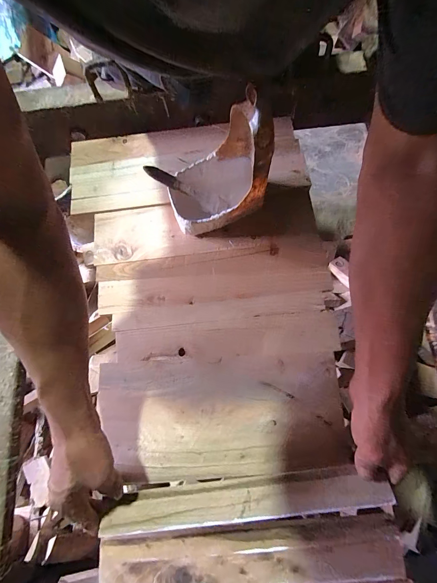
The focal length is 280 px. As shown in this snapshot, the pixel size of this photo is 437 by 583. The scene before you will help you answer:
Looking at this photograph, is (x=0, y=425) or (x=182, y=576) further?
(x=0, y=425)

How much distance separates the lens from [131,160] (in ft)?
1.852

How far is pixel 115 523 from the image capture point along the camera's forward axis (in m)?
0.352

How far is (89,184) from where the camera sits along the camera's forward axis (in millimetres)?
543

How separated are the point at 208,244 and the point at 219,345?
182 millimetres

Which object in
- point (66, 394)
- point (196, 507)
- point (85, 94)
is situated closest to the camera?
point (66, 394)

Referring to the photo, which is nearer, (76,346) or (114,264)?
(76,346)

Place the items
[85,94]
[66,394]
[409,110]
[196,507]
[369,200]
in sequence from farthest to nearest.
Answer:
1. [85,94]
2. [196,507]
3. [66,394]
4. [369,200]
5. [409,110]

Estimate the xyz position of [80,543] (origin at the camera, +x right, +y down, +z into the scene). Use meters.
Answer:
(-0.444, 0.807, 0.908)

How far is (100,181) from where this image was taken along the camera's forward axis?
1.804ft

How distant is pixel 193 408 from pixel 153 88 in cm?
57.1

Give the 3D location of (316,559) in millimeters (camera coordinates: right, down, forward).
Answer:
(129, 352, 373)

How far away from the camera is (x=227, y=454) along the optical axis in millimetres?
405

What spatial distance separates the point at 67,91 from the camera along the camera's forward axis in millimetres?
526

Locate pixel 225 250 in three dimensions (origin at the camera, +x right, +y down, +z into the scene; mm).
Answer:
(12, -74, 503)

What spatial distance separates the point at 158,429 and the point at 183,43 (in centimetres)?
46.4

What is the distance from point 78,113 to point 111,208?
0.622 ft

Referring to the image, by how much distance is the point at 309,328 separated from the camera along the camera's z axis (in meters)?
0.454

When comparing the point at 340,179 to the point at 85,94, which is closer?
the point at 85,94

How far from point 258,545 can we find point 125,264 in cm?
46.5

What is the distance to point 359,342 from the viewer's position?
0.326 metres

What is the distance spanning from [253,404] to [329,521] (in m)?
0.180

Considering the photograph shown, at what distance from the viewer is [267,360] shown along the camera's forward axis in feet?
1.457
